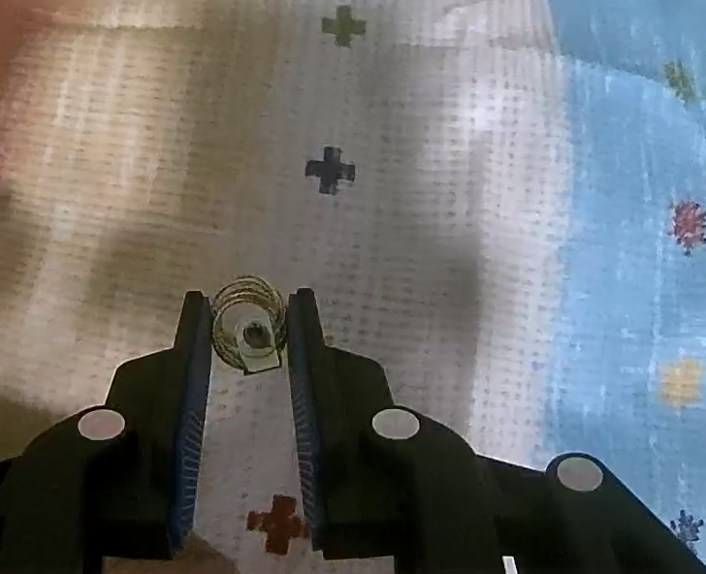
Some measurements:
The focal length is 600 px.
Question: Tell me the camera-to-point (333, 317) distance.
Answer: 18.6 cm

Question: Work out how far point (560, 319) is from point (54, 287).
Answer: 16.6 cm

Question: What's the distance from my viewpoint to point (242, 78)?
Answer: 19.9 cm

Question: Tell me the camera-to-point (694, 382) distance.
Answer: 19.3 cm

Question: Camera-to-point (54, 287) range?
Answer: 17.9 cm

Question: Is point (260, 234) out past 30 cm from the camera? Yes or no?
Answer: No

